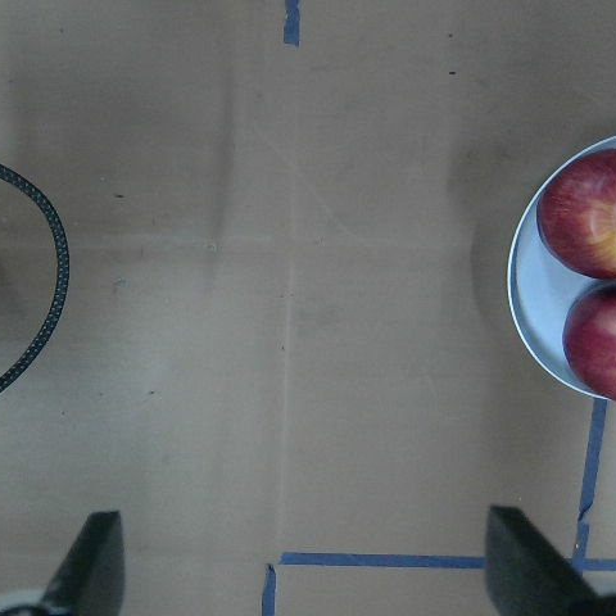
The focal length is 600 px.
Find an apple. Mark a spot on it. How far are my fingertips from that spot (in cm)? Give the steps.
Where the fingertips would meet: at (300, 524), depth ≈ 16.0 cm
Apple: at (601, 212), depth ≈ 34.2 cm
Ahead = object depth - fingertip depth = 34.2 - 16.0 = 18.2 cm
Right of the fingertips ≈ 18.7 cm
Down from the fingertips ≈ -11.4 cm
Total distance = sqrt(ahead^2 + right^2 + down^2) = sqrt(18.2^2 + 18.7^2 + (-11.4)^2) = 28.5 cm
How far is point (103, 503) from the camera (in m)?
0.445
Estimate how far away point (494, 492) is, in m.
0.444
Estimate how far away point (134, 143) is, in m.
0.401
